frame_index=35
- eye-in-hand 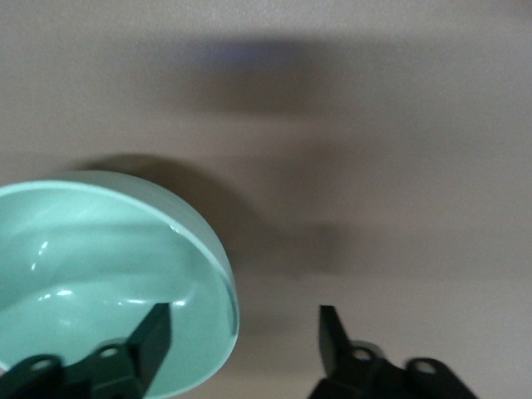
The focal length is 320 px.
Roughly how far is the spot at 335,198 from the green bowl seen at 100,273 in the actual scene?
~0.144 m
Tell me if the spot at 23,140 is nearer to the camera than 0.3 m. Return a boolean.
true
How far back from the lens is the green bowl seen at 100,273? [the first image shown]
Roughly 0.188 m.
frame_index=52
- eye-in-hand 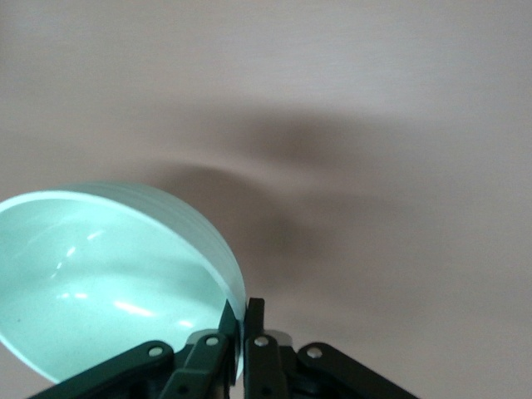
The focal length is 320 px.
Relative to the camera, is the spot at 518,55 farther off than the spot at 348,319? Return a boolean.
false
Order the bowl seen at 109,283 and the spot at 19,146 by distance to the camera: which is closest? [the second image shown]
Going with the bowl seen at 109,283.
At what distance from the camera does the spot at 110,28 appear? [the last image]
The camera is 0.227 m from the spot at 110,28.
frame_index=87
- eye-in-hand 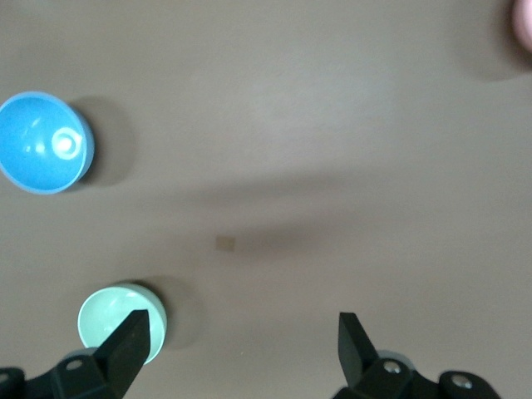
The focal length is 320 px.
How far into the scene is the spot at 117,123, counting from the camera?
The camera is 0.479 m from the spot at 117,123.
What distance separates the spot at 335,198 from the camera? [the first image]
Its depth is about 0.179 m.
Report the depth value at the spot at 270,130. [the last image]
Its depth is about 0.467 m.
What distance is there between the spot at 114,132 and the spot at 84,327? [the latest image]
About 0.304 m apart.
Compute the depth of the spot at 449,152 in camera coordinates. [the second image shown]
Maybe 0.220 m.
